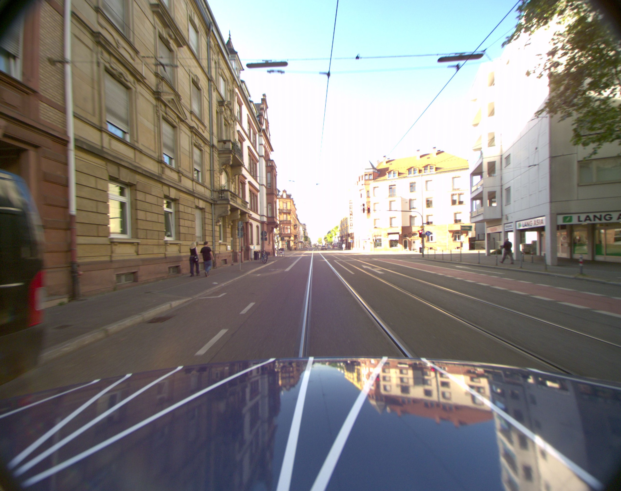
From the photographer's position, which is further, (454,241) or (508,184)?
(454,241)

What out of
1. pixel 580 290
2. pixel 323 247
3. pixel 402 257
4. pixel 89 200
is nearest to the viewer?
pixel 89 200

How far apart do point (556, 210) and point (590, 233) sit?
247 inches

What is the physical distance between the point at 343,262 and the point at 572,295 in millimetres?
13705

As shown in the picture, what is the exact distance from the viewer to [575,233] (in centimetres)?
1796

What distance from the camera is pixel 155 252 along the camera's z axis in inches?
373

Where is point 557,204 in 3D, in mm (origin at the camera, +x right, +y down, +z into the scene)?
(14985, -2629, 13303)

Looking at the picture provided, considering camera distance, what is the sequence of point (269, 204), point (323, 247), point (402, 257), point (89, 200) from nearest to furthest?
point (89, 200)
point (402, 257)
point (269, 204)
point (323, 247)

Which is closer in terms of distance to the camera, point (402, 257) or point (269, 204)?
point (402, 257)

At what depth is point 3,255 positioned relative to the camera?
2037mm

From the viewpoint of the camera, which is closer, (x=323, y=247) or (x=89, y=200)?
(x=89, y=200)

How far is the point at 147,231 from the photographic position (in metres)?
9.08

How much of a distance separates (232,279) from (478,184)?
83.3ft

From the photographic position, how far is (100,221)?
23.2ft

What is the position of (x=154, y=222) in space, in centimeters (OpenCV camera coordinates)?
(-685, -112, 950)

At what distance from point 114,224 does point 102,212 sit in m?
1.36

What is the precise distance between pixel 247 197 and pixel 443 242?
1538 inches

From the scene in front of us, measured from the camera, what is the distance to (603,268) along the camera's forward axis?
40.0ft

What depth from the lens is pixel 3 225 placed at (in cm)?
209

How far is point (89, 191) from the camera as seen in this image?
6.78 metres

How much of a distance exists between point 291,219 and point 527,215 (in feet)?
189

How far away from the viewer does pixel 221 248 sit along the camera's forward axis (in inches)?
629

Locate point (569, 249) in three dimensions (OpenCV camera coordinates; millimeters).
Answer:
(21437, 169, 18151)
